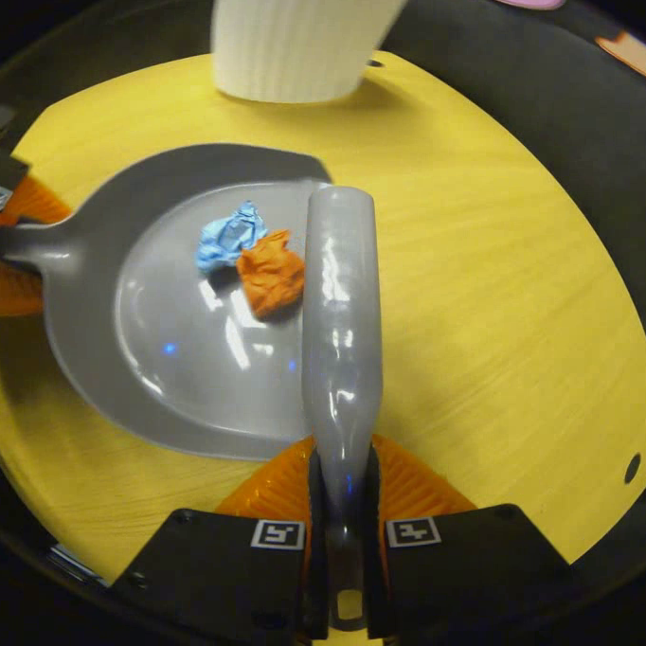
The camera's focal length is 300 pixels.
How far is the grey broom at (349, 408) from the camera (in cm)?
11.6
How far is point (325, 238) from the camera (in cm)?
12.4
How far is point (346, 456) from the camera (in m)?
0.101
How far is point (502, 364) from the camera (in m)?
0.204
